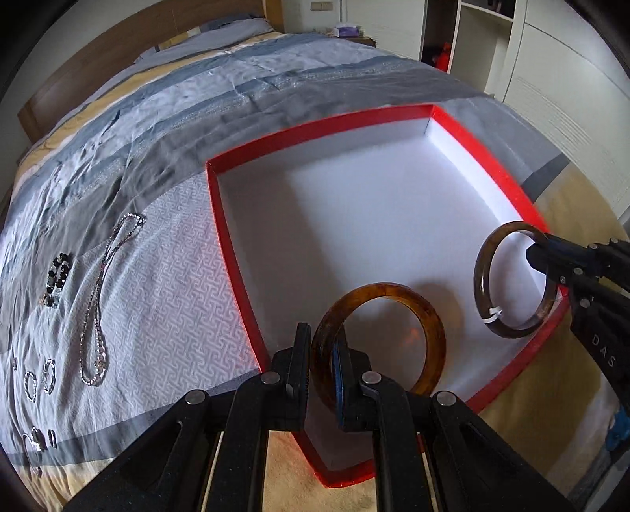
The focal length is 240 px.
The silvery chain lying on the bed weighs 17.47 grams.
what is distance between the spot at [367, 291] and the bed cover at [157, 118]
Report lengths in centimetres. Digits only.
49.5
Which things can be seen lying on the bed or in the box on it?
Red-rimmed box, brown bangles, silvery chain, black bead bracelet, small earrings
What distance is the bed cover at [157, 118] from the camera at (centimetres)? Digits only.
32.3
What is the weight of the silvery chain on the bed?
17.47 grams
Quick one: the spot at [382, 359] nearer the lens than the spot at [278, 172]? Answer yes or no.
Yes.
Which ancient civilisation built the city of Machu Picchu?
Machu Picchu was built by the Inca civilisation in the 15th century.
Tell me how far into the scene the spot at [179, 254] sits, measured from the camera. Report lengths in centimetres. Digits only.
16.3
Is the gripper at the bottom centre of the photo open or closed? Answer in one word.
Open
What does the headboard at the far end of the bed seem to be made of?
Brown wood
